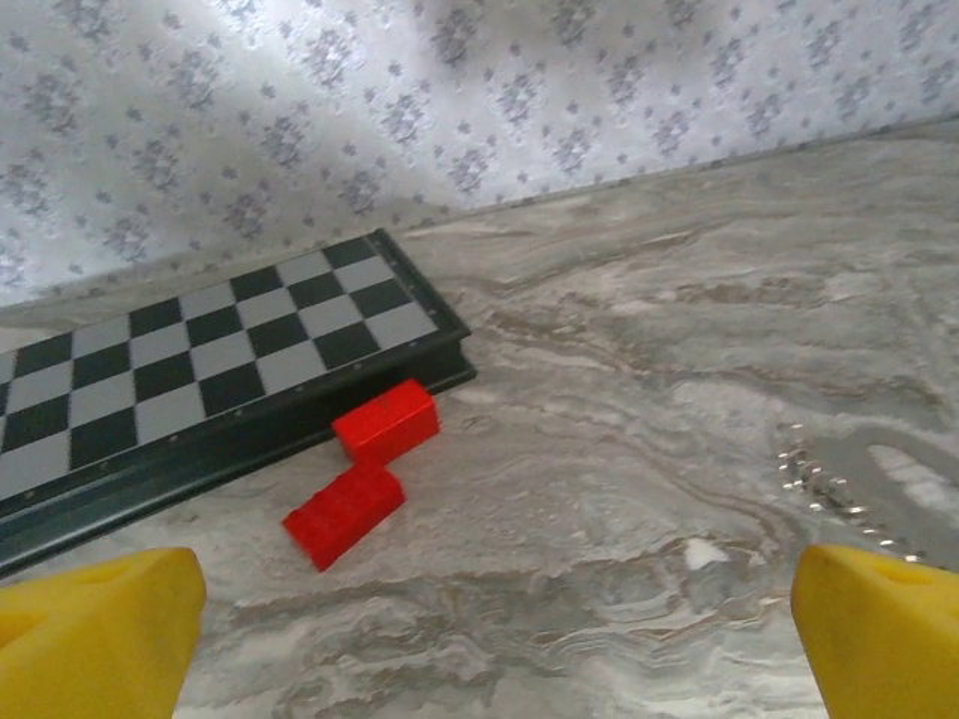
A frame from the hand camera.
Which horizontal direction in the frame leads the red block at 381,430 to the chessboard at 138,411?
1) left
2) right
1
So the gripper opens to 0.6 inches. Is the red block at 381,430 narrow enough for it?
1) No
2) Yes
1
